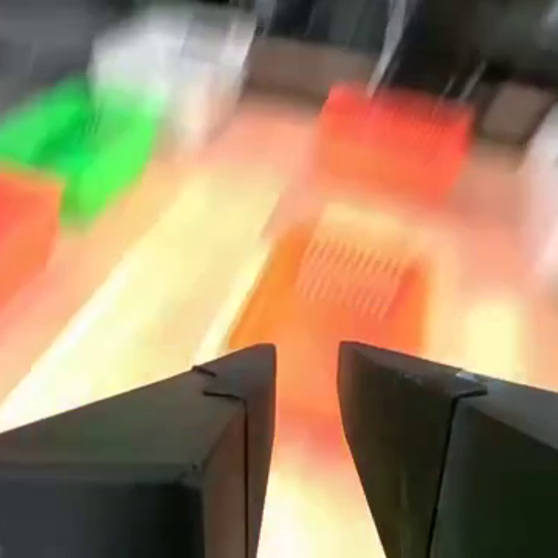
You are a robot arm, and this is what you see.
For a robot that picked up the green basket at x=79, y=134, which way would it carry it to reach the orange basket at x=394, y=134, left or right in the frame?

right

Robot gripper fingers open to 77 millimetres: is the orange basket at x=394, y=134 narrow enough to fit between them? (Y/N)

N.

